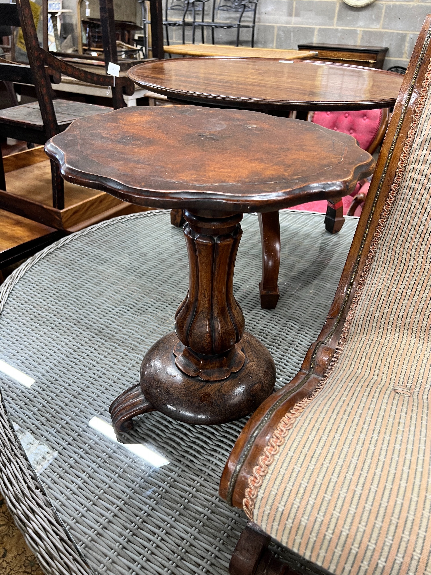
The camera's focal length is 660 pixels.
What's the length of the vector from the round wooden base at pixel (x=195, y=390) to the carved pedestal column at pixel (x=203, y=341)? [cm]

10.0cm

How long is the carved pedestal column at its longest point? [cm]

38.8cm

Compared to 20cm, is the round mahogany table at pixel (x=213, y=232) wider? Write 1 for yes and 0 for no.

1

